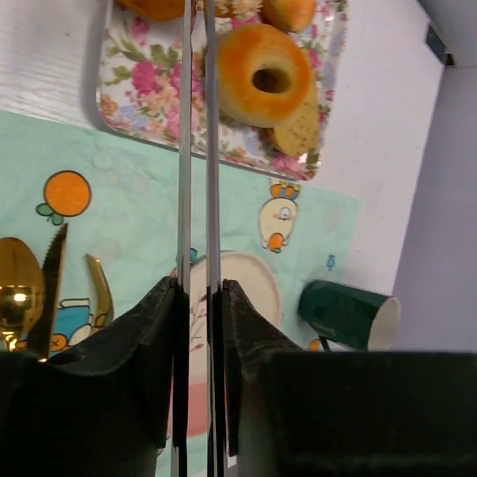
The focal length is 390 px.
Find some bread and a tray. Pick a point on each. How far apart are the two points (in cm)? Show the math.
Bread: at (265, 74), depth: about 34.9 cm
Tray: at (140, 62), depth: about 30.4 cm
Difference across the image: about 10.4 cm
Depth difference = 34.9 - 30.4 = 4.5 cm
Total distance = sqrt(difference across the image^2 + depth difference^2) = sqrt(10.4^2 + 4.5^2) = 11.3 cm
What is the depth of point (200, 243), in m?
0.387
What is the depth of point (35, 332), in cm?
28.8
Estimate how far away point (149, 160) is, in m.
0.329
